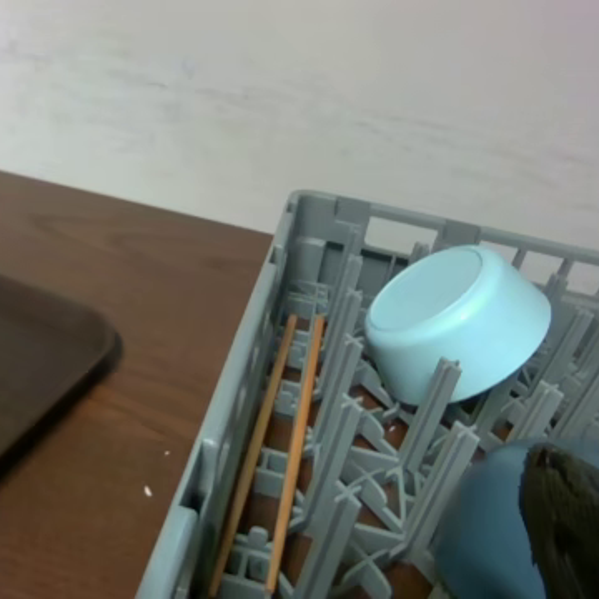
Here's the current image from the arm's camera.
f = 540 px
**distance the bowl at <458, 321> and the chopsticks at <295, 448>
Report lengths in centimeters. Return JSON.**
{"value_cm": 11.7}

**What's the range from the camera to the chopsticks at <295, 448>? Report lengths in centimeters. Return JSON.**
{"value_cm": 30.9}

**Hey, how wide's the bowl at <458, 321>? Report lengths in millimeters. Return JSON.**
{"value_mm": 106}

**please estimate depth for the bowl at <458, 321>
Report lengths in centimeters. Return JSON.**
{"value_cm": 30.6}

